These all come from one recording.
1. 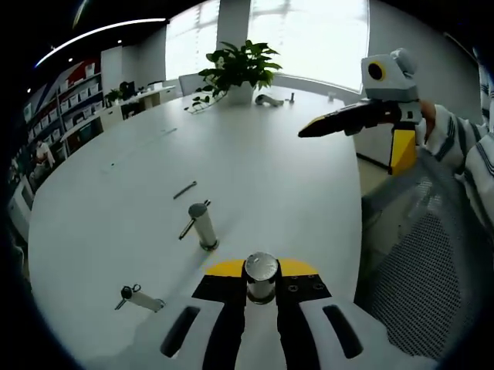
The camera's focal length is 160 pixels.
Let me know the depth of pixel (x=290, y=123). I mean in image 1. Close to 22.3 inches.
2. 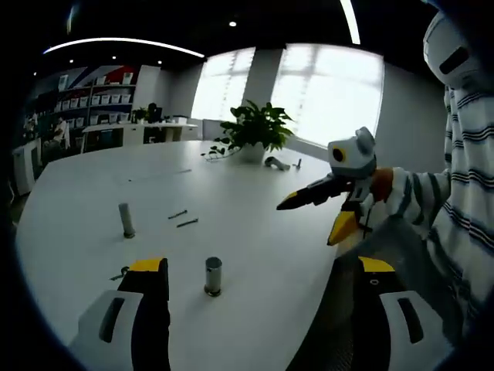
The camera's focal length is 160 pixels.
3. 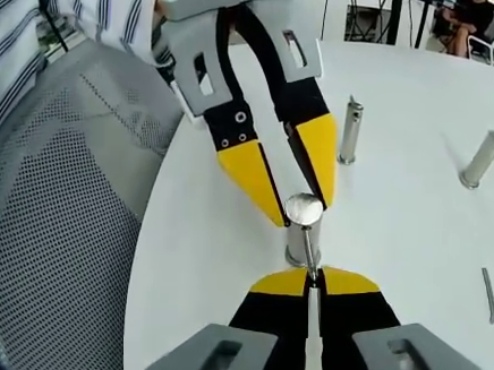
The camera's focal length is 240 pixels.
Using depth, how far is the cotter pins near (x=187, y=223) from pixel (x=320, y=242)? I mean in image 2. Straight line: 12.1 inches.
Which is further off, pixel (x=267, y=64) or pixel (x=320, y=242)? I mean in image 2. Pixel (x=267, y=64) sits farther back.
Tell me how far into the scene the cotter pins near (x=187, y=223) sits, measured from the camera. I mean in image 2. I'd say 12.5 inches.
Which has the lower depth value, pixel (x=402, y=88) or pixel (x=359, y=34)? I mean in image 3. Pixel (x=402, y=88) is nearer the lens.
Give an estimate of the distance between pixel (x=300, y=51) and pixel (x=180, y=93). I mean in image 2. Looks like 146.3 inches.
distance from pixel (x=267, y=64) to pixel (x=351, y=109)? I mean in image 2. Close to 67.6 inches.
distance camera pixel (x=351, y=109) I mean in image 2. It's about 75.4 inches away.
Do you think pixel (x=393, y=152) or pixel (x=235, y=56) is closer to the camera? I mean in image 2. Pixel (x=393, y=152) is nearer.
